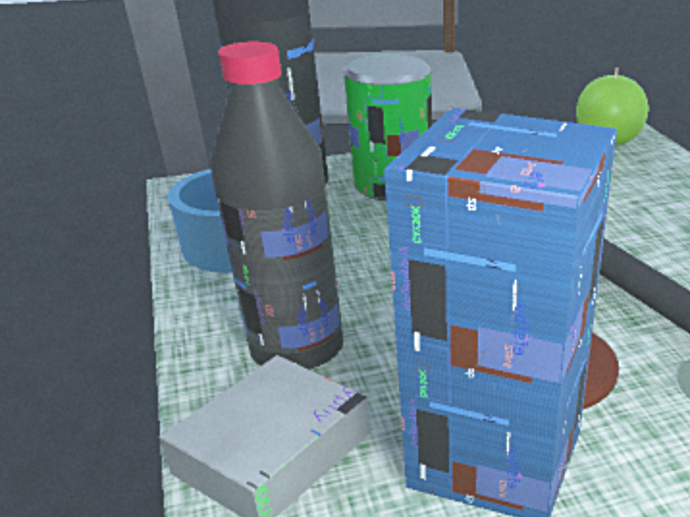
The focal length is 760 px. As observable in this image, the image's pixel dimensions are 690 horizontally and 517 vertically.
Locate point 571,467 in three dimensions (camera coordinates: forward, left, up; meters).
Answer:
(0.395, -0.124, -0.115)

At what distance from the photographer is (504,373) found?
12.91 inches

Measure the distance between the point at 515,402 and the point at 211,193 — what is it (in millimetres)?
396

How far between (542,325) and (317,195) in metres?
0.18

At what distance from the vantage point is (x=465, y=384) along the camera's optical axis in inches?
13.45

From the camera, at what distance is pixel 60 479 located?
1412 millimetres

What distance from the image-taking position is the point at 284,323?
476mm

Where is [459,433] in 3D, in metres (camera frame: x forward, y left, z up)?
(0.358, -0.056, -0.084)

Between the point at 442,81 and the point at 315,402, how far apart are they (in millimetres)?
1405

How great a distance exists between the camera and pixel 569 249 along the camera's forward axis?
28.4cm

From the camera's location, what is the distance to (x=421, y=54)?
1.91 m

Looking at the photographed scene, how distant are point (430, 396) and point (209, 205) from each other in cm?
36.1

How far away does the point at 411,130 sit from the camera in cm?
66.7

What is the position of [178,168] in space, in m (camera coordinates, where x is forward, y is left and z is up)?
(2.021, 0.395, 0.211)

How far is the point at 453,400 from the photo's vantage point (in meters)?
0.35

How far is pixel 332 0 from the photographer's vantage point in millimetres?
1884

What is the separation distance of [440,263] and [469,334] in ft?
0.12
